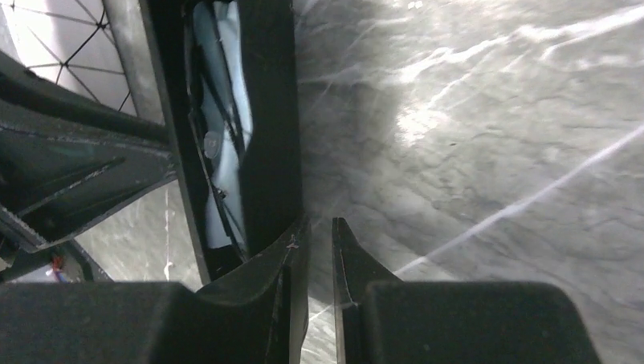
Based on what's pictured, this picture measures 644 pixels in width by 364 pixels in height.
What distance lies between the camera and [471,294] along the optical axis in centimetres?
3.2

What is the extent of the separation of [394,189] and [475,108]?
0.149 feet

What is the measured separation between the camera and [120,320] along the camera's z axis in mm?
32

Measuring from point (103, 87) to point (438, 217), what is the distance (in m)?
0.213

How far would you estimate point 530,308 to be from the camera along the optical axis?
3.1cm

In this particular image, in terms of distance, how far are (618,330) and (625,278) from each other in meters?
0.020

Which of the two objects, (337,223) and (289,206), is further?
(289,206)

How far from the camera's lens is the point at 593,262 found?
108 mm

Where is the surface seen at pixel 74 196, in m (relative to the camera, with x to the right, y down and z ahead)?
(-0.124, 0.007, 0.176)

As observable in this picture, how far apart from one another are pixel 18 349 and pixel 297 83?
0.443 ft

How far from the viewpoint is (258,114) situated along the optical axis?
13.4 centimetres

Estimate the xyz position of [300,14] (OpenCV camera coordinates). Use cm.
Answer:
(-0.8, -6.7, 13.8)

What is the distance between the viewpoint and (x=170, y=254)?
11.55 inches

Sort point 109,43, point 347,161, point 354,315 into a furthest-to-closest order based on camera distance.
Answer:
point 109,43
point 347,161
point 354,315

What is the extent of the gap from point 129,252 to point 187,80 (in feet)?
0.839

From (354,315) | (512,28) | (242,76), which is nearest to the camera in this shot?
(354,315)

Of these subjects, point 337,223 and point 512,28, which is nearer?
point 512,28

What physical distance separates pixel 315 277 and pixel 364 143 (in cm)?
8.7

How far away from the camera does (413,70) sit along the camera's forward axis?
12.0 cm

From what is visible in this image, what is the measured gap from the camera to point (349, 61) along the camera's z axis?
0.133m

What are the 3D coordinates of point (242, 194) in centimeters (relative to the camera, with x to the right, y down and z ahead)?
(-3.1, 0.5, 14.0)

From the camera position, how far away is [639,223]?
0.319 ft
